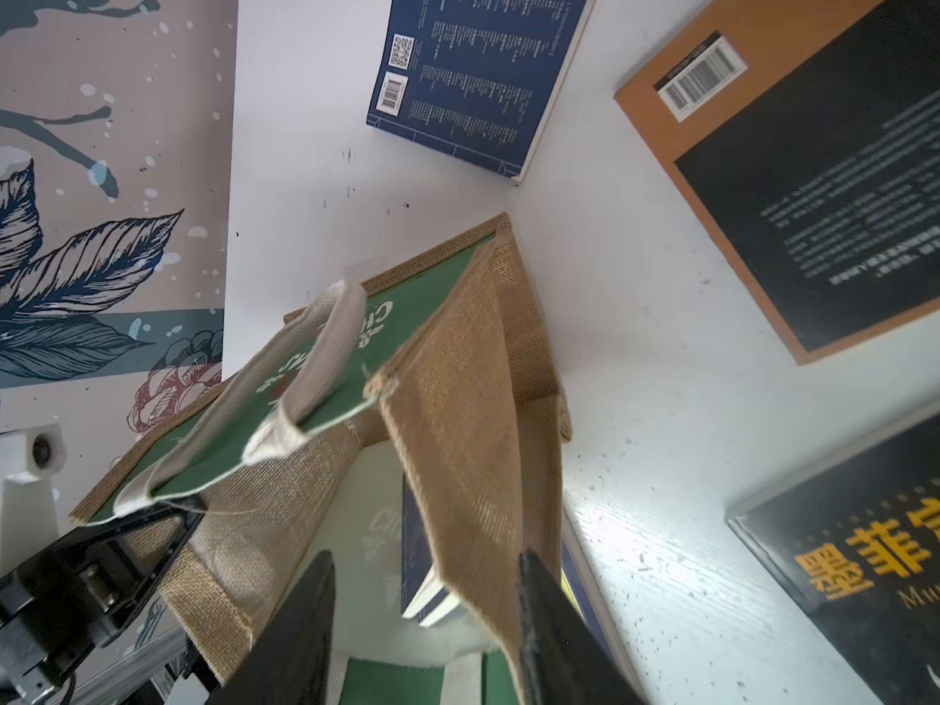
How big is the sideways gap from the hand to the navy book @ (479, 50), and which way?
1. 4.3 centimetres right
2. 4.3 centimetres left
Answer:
1
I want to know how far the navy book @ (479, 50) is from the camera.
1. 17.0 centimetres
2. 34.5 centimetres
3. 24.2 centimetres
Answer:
2
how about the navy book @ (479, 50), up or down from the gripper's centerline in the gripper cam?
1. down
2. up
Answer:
2
